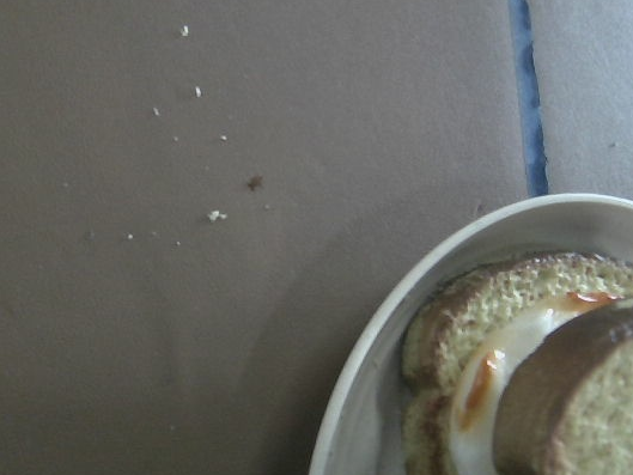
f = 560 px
> Report the depth value at pixel x=579, y=95. Round it.
9 inches
> Distance of pixel x=227, y=139 from the lens? Round it.
7 inches
> What's the camera's distance to pixel x=600, y=300? Round it.
7 inches
> Tell me the distance from the camera to pixel x=165, y=354. Round it.
6 inches
> Depth reading at pixel x=309, y=245? Round it.
7 inches
> I need to know if pixel x=302, y=141 is closer than 14 inches to the camera. Yes or no?
yes
> How far does the camera sit from pixel x=265, y=166? Round it.
7 inches
